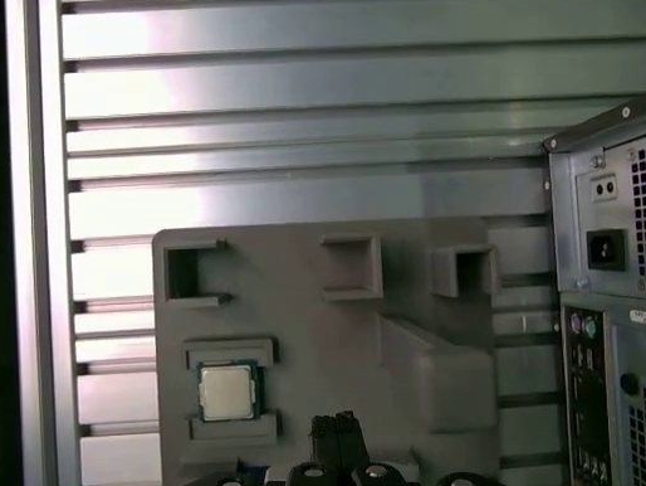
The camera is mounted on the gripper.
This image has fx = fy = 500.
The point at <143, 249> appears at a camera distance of 32cm.
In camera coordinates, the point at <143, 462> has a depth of 32cm.
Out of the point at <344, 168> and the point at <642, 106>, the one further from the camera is the point at <344, 168>.
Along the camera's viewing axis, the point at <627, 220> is 28cm out.
